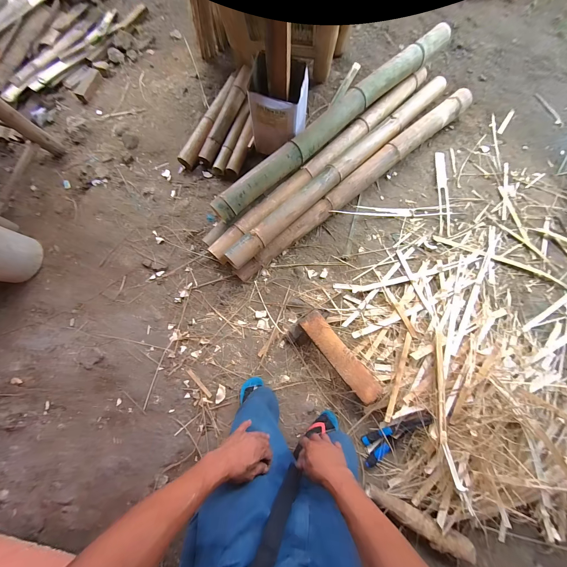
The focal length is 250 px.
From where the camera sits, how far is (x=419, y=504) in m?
1.04

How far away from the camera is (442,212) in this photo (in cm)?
134.7

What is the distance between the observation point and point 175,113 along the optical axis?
1532 millimetres

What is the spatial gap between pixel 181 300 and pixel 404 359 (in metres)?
1.11

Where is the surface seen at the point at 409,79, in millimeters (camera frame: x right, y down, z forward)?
(712, -1150, 1386)

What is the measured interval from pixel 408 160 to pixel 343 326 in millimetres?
1041

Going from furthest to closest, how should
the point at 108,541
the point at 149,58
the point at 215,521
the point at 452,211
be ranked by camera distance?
1. the point at 149,58
2. the point at 452,211
3. the point at 215,521
4. the point at 108,541

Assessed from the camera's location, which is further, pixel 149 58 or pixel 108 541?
pixel 149 58

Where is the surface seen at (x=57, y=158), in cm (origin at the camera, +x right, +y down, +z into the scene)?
(-136.0, -75.1, 148.1)

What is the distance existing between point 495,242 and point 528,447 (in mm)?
947

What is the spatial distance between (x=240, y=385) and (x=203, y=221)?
0.86 metres

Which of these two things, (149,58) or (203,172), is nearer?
(203,172)

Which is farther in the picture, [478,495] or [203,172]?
[203,172]

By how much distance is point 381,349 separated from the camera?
1.13m

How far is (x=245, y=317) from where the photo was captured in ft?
3.96

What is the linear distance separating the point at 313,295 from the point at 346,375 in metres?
0.39

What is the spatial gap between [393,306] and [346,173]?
0.69 metres

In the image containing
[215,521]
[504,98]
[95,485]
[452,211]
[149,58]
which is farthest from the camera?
[149,58]

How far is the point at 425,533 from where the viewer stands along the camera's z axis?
1006 millimetres

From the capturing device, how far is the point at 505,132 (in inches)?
58.88

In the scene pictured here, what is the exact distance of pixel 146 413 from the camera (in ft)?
3.71

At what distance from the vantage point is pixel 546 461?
1049 mm

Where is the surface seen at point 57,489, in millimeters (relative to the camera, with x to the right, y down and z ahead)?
(-1017, 926, 1104)
